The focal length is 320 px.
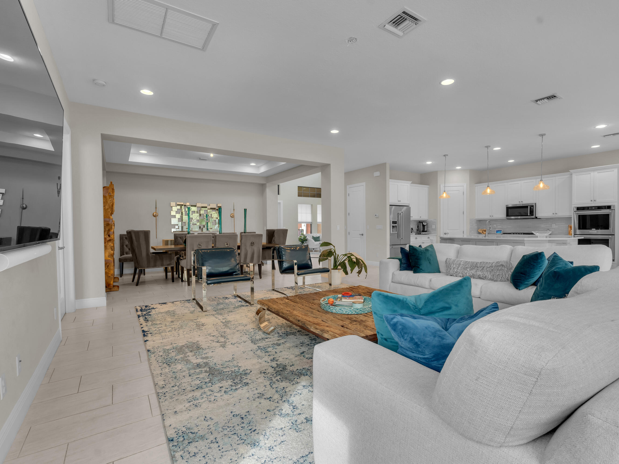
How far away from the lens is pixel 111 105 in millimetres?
4238

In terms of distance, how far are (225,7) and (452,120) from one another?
3632 millimetres

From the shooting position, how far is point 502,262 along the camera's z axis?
370 cm

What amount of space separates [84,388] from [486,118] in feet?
18.1

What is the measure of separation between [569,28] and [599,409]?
3.15 meters

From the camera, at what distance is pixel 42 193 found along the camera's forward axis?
75.0 inches

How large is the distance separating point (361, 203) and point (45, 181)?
7338 mm

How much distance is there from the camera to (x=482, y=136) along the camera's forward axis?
5546 mm

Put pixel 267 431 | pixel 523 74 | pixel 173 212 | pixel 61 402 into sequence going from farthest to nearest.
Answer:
pixel 173 212 → pixel 523 74 → pixel 61 402 → pixel 267 431

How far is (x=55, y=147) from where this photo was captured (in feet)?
7.28

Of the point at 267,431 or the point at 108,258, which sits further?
the point at 108,258

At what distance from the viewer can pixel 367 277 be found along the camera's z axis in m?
6.86

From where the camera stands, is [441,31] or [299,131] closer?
[441,31]

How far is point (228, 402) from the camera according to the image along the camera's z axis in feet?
6.57

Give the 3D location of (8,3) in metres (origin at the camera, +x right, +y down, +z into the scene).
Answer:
(-1.31, -1.00, 1.45)

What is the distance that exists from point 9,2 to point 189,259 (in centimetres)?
427

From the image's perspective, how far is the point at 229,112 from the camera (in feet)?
14.6

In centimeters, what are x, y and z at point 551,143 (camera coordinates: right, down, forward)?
(459, -168, 594)

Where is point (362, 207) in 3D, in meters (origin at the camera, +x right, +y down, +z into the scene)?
(1.43, -0.67, 8.62)

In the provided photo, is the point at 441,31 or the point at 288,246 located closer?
the point at 441,31

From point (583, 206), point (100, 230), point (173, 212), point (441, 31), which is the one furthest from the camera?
point (173, 212)

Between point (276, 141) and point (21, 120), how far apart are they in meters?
4.35

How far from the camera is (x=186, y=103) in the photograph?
414 centimetres
